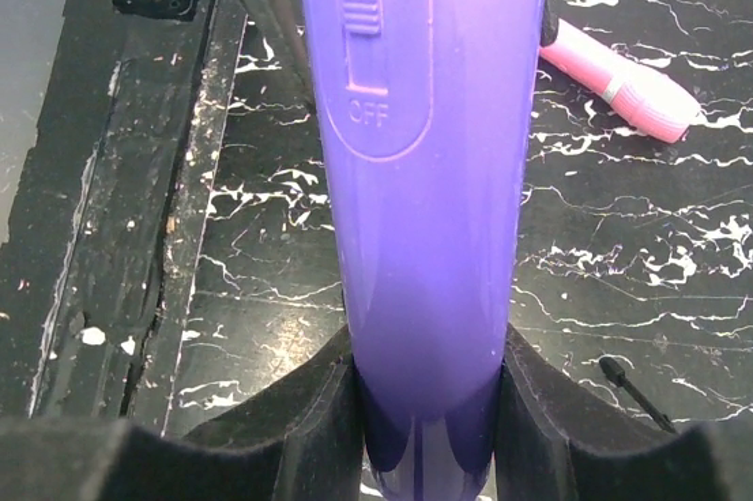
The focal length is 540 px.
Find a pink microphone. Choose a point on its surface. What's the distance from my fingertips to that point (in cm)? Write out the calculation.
Where the fingertips would meet: at (431, 332), depth: about 14.9 cm
Pink microphone: at (646, 98), depth: about 41.5 cm
Forward = object depth - fingertip depth = 41.5 - 14.9 = 26.6 cm
Right of the fingertips: about 16.5 cm
Down from the fingertips: about -14.7 cm
Straight-line distance = sqrt(forward^2 + right^2 + down^2) = sqrt(26.6^2 + 16.5^2 + (-14.7)^2) = 34.6 cm
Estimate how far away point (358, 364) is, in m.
0.108
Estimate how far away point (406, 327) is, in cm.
9.1
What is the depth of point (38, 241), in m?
0.416
